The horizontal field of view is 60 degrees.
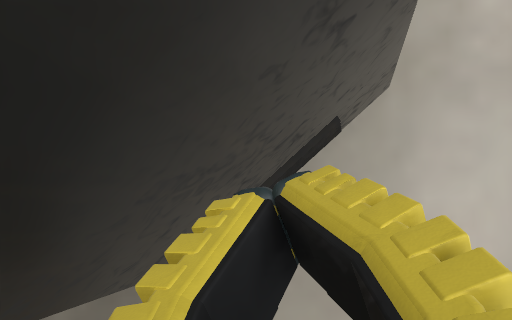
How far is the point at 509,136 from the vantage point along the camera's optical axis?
2.661 feet

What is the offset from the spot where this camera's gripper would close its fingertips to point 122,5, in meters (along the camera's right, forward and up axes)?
(-0.061, 0.035, 0.080)

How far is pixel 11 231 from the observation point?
0.254 metres

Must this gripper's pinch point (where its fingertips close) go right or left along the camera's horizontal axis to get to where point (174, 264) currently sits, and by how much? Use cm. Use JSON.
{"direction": "left", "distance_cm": 2.9}

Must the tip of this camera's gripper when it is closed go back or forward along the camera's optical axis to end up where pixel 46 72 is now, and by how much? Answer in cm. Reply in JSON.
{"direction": "forward", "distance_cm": 3.5}

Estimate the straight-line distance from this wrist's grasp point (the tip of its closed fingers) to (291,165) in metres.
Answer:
0.557

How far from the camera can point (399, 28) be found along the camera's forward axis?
51.7 cm

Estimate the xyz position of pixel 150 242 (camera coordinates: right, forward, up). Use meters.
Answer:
(-0.116, 0.491, -0.091)

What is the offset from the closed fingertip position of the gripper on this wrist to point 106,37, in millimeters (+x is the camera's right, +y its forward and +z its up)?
(-70, 43, 70)

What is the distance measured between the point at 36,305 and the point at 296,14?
1.064ft

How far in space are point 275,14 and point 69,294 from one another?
332 mm

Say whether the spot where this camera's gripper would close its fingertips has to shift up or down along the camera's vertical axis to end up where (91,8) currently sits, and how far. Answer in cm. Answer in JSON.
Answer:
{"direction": "up", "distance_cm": 7.5}

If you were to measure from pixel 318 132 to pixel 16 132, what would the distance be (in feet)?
1.723

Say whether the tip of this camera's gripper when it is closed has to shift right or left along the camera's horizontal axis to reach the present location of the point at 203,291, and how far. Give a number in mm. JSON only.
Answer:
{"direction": "left", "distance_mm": 21}

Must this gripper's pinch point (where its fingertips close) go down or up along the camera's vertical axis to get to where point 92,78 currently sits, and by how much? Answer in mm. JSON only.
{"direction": "up", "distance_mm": 56}

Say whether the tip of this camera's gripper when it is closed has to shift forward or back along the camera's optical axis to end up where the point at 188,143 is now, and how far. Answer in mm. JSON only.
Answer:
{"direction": "forward", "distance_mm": 199}

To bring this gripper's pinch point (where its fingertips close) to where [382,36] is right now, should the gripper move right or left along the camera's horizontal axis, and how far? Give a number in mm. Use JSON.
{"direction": "right", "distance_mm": 130}

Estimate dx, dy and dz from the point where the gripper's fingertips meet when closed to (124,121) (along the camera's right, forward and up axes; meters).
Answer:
(-0.081, 0.106, 0.041)

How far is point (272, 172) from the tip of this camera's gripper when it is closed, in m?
0.532

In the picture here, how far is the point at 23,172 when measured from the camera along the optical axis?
0.709ft
